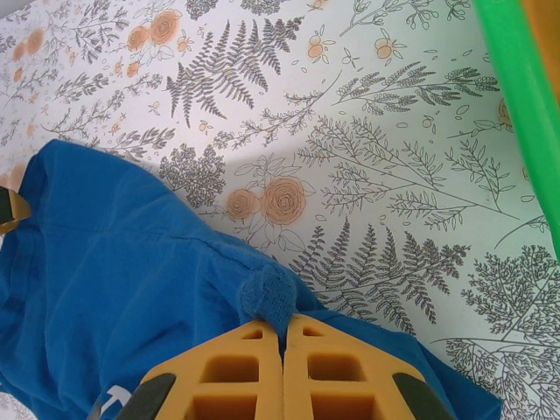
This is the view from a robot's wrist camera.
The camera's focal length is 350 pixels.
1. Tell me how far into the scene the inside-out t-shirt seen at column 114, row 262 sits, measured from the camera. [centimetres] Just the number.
32.5
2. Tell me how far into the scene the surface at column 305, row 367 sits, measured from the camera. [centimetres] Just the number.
6.8
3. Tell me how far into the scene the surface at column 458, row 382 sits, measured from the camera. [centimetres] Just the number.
20.6
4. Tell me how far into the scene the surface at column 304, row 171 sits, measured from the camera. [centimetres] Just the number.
27.7
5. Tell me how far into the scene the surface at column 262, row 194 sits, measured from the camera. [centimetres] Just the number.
29.2
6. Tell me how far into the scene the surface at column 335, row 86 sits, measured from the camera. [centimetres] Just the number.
27.5
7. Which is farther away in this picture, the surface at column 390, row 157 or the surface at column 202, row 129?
surface at column 202, row 129
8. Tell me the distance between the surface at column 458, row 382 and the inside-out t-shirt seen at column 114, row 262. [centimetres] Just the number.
29.6
